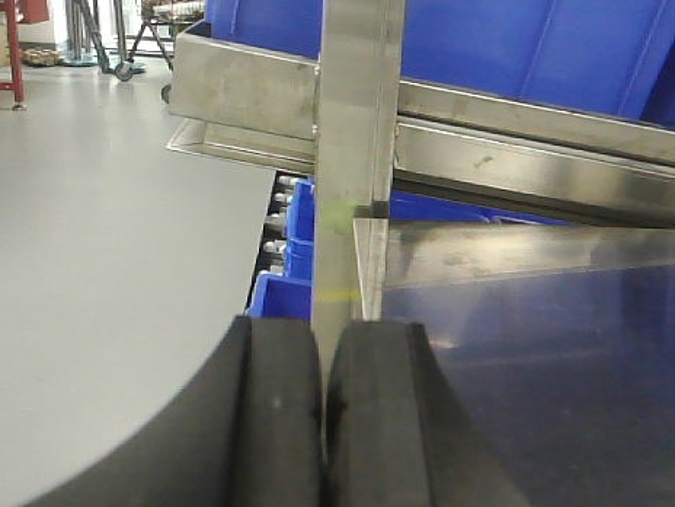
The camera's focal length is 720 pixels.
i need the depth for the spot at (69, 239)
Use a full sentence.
The depth at the spot at (69, 239) is 2195 mm.

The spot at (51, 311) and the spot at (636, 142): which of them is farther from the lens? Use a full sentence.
In this photo, of the spot at (51, 311) and the spot at (636, 142), the more distant one is the spot at (51, 311).

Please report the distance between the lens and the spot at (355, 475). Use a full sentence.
The z-distance from the camera to the spot at (355, 475) is 81 mm.

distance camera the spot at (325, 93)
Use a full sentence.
From where the picture was taken, the spot at (325, 93) is about 549 mm away.

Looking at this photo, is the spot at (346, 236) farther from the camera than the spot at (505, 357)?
yes

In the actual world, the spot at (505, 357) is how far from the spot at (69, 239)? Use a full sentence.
Between the spot at (505, 357) and the spot at (69, 239), the distance is 2031 mm.

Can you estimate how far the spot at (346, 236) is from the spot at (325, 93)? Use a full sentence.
The Euclidean distance from the spot at (325, 93) to the spot at (346, 236) measures 120 mm.

